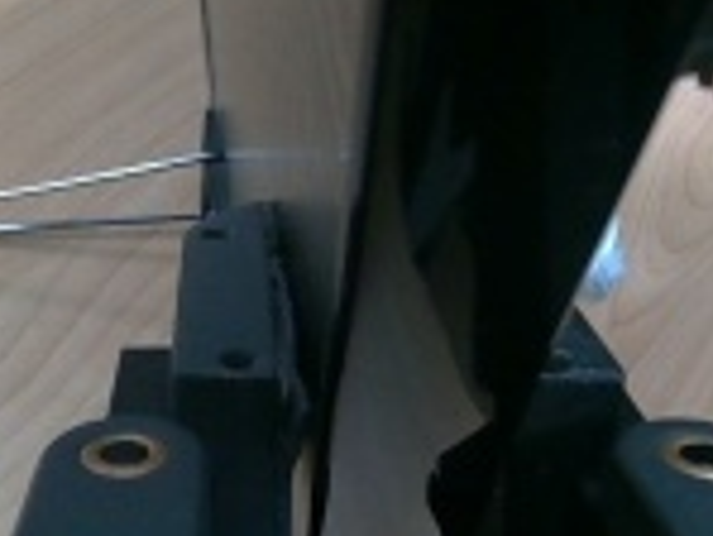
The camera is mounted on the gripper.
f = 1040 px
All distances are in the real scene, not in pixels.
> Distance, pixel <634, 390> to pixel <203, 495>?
They're about 26.6 cm apart.
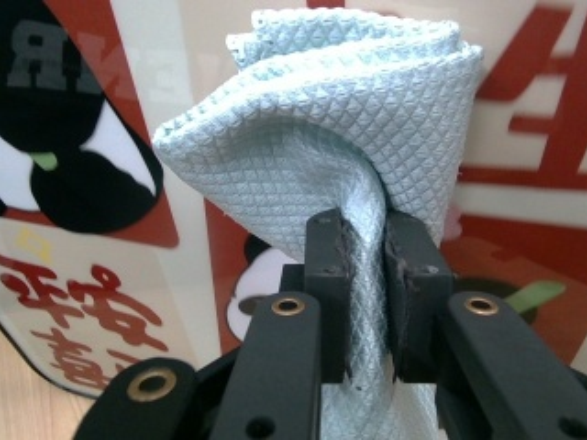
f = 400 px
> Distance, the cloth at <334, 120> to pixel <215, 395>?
They're about 5.5 cm apart.
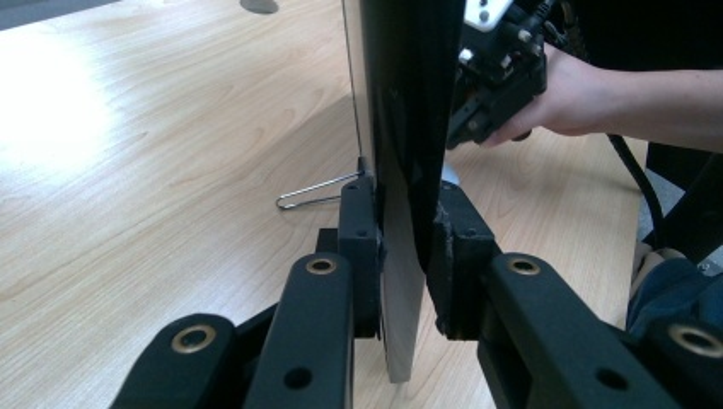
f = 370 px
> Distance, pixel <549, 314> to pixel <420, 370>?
They're about 20.3 cm apart.
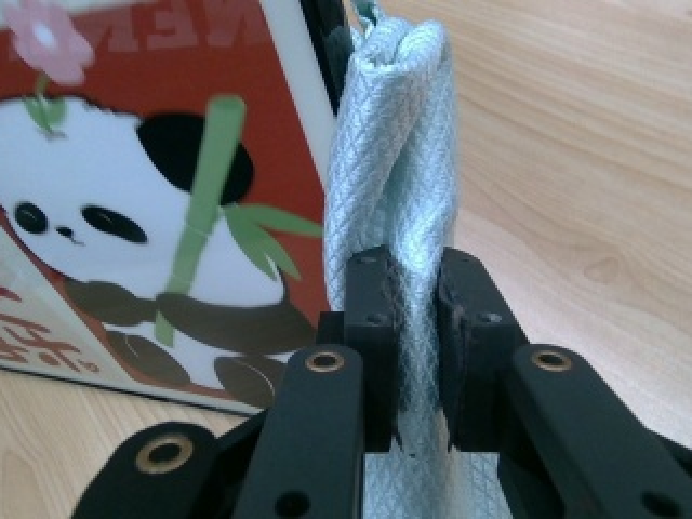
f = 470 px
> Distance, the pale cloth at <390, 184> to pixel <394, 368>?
They're about 4.2 cm apart.
